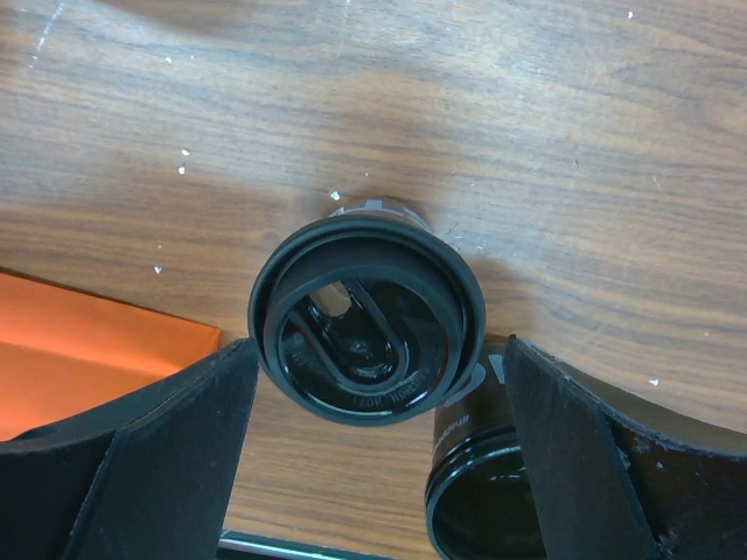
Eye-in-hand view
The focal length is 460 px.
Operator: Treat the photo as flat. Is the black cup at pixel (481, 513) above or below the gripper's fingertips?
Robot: In the photo, the black cup at pixel (481, 513) is below the gripper's fingertips.
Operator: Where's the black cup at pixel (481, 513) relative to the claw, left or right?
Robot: To center on the black cup at pixel (481, 513), the arm must translate right.
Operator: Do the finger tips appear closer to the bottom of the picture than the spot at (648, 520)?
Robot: No.
